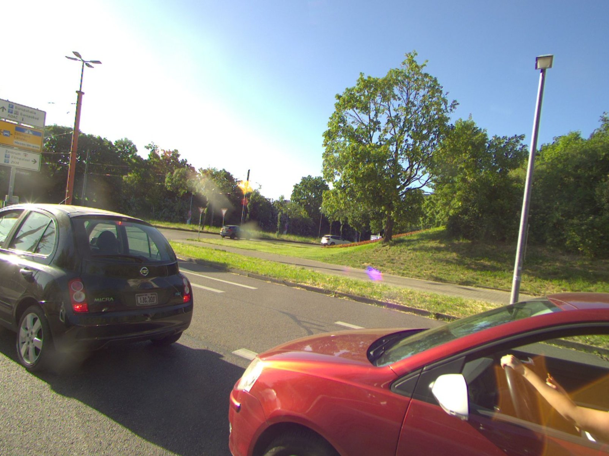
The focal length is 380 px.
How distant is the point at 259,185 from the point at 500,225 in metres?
46.7

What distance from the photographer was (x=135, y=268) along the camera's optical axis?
3721mm

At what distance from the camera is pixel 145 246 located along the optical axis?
4.01 meters

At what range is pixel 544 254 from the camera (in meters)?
18.0

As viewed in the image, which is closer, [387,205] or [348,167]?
[348,167]

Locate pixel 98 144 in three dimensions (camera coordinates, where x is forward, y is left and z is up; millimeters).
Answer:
(64716, 35842, 13954)

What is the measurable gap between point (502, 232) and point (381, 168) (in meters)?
7.11

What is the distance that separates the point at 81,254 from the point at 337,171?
2325 cm

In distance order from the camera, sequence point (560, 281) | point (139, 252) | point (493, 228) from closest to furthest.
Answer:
point (139, 252) → point (560, 281) → point (493, 228)

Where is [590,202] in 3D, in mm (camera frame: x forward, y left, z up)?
(18555, -13779, 1166)

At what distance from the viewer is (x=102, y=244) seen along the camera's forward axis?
458 cm

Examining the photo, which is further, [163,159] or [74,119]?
[163,159]

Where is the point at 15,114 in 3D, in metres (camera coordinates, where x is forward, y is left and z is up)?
(19.58, 15.32, 5.79)

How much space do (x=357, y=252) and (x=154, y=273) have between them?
2153 cm

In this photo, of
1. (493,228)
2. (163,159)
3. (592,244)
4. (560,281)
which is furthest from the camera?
(163,159)

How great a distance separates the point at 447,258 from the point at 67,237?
61.4ft

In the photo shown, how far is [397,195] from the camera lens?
67.4 ft

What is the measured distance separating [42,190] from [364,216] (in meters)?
57.6

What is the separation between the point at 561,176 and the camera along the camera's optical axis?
19.1 meters

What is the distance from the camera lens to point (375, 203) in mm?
22267

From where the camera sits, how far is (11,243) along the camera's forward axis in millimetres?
4326

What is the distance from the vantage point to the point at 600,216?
60.2ft

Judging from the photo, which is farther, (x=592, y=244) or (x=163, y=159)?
(x=163, y=159)
